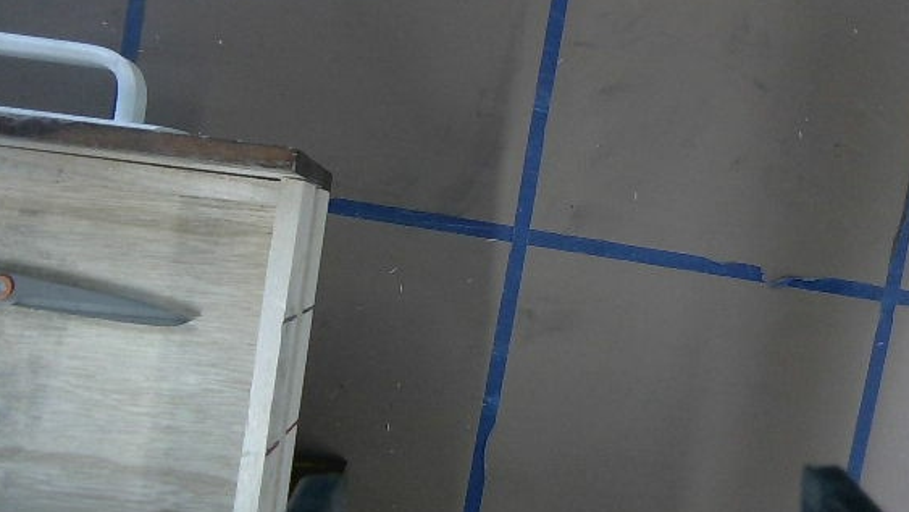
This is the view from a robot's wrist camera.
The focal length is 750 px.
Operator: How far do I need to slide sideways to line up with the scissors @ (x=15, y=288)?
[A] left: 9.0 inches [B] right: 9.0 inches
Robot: [A] left: 9.0 inches
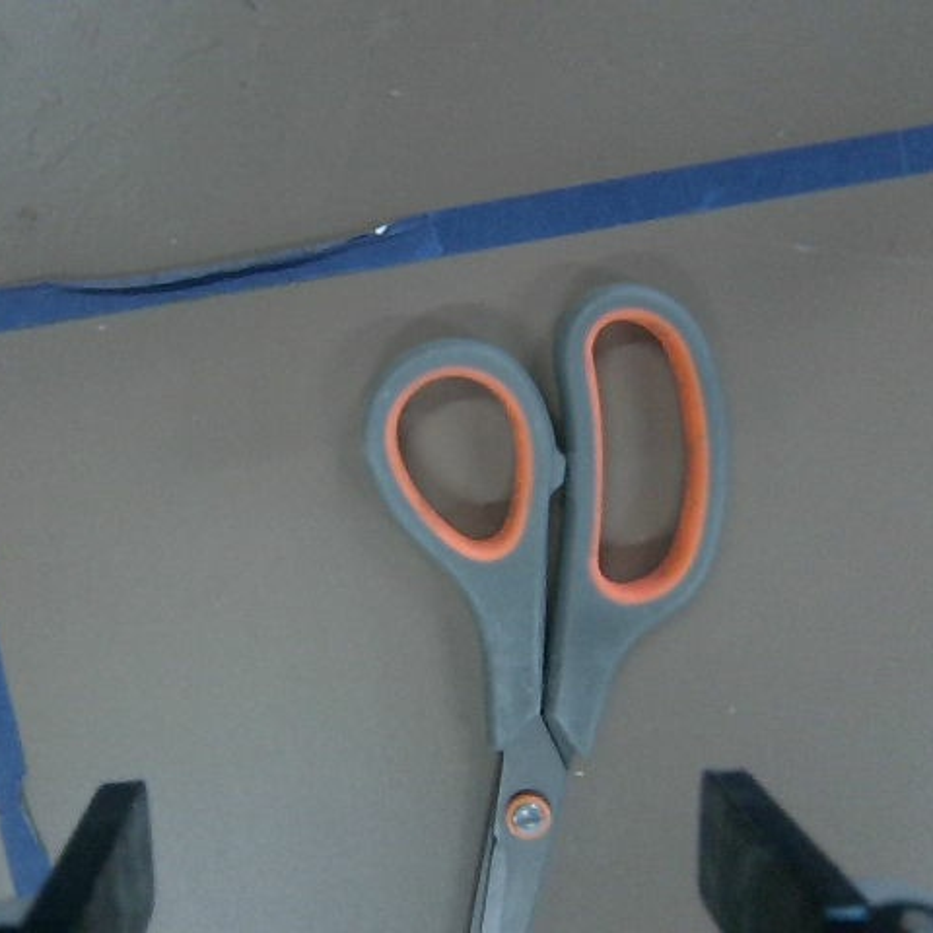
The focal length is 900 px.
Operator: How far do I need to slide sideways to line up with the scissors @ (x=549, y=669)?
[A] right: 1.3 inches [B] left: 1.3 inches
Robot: [A] right: 1.3 inches
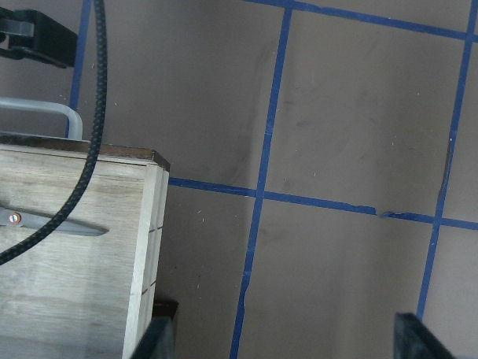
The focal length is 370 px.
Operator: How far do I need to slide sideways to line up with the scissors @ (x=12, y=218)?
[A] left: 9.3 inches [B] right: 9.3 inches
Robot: [A] left: 9.3 inches
